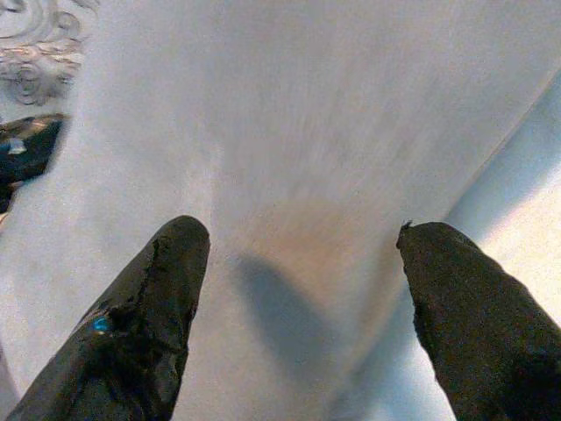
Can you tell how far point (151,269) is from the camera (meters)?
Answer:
0.073 meters
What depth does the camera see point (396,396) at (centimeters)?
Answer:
13.5 centimeters
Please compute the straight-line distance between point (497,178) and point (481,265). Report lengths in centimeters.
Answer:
8.5 centimeters
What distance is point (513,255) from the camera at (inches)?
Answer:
5.3 inches
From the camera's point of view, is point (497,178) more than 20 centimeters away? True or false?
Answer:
false
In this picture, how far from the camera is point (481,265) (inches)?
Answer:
2.9 inches
